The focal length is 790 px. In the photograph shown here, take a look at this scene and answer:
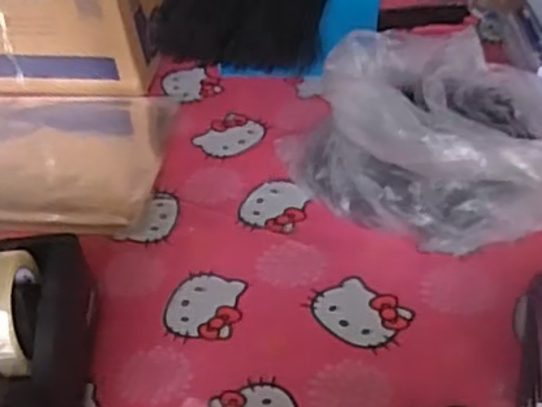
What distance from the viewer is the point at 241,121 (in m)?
0.987

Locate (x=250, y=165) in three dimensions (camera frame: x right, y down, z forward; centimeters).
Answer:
(-2.4, -4.5, 92.1)

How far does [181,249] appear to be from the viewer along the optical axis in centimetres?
82.3

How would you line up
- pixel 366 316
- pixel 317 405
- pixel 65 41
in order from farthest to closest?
pixel 65 41 → pixel 366 316 → pixel 317 405

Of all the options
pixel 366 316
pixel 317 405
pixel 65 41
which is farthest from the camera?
pixel 65 41

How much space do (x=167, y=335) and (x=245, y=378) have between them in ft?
0.299

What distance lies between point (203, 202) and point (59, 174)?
0.269 meters

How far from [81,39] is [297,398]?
22.16 inches

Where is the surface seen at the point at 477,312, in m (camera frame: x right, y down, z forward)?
(0.189, 0.100, 0.726)

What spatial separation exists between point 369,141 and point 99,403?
0.342 meters

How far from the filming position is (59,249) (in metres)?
0.697

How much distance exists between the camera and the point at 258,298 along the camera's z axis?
2.491 feet

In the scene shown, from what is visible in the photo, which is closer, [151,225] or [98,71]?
[151,225]

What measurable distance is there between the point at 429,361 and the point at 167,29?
0.598m

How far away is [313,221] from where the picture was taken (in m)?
0.836

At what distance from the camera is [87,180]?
1.059 meters

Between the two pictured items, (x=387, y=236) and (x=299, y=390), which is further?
(x=387, y=236)

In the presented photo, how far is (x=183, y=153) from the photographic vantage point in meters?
0.949

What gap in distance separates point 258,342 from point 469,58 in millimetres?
406

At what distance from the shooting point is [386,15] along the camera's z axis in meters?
1.168

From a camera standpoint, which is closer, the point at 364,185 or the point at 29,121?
the point at 364,185

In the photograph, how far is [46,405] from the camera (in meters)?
0.602

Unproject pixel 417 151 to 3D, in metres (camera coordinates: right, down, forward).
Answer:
(0.130, -0.046, 0.703)
